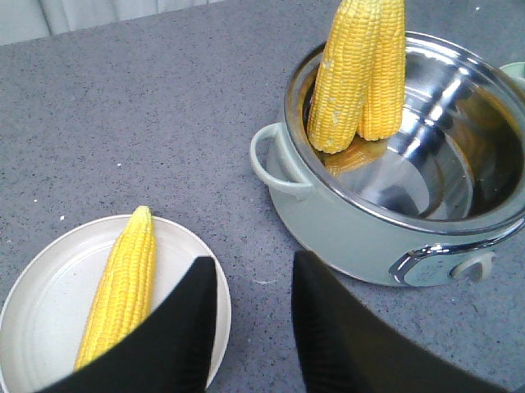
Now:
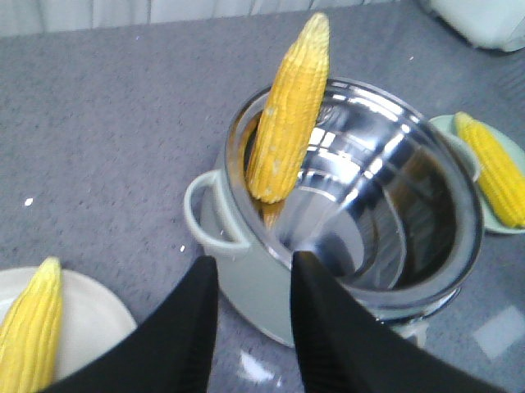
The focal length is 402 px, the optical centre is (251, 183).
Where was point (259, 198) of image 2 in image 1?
[321, 149]
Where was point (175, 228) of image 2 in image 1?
[245, 183]
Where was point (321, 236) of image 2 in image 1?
[385, 183]
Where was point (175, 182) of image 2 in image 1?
[241, 144]
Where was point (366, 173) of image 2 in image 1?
[426, 122]
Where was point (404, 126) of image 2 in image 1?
[461, 69]
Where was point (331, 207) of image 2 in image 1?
[394, 156]
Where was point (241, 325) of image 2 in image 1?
hidden
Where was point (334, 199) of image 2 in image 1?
[396, 149]
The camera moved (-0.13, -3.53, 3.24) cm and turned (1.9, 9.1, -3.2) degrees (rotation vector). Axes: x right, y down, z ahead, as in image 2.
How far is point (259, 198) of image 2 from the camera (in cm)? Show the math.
In image 1: (321, 149)
Lens distortion: small
With the camera's turn undone = (321, 149) rotated by (-1.9, -9.1, 3.2) degrees = (258, 165)
Shift in y = 165 - 198 = -33 px
Pixels from centre = 165 - 183 = -18 px
Depth = (focal length · move down - pixels from centre · move ahead) / shift = (402 · (-3.53) - (-18) · 3.24) / (-33) = (-1419.06 - (-58.32)) / (-33) = -1360.74 / (-33) = 41.2 cm
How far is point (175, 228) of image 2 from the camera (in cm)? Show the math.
In image 1: (245, 183)
Lens distortion: small
With the camera's turn undone = (245, 183) rotated by (-1.9, -9.1, 3.2) degrees = (180, 194)
Shift in y = 194 - 228 = -34 px
Pixels from centre = 194 - 183 = 11 px
Depth = (focal length · move down - pixels from centre · move ahead) / shift = (402 · (-3.53) - 11 · 3.24) / (-34) = (-1419.06 - 35.64) / (-34) = -1454.7 / (-34) = 42.8 cm
